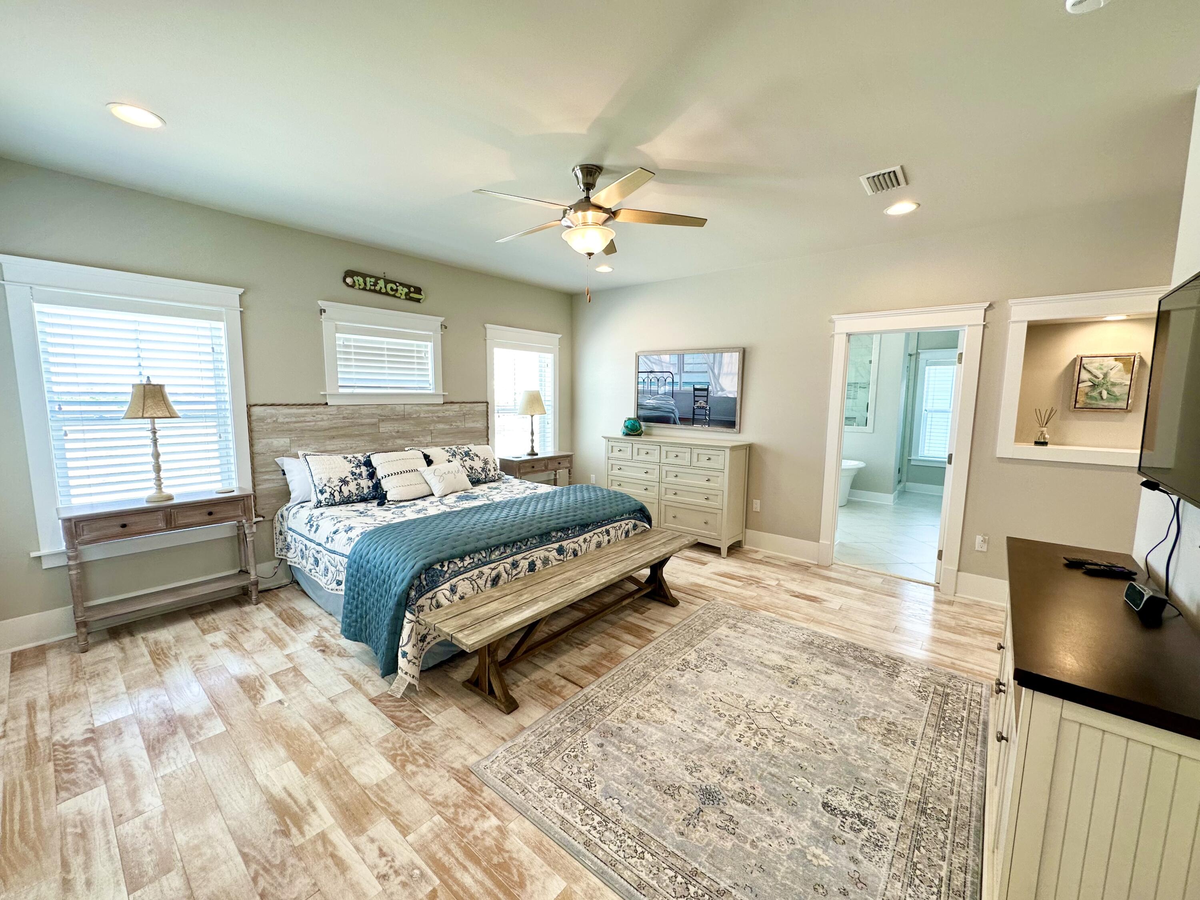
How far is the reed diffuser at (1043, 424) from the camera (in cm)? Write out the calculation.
Edges: (1046, 408), (1045, 446)
Actual span: about 25.9 cm
Apparent span = sqrt((1046 - 1045)^2 + (446 - 408)^2) = 38 px
Focal length: about 490 px
Distance = focal length * actual span / apparent span = 490 * 25.9 / 38 = 334.0 cm
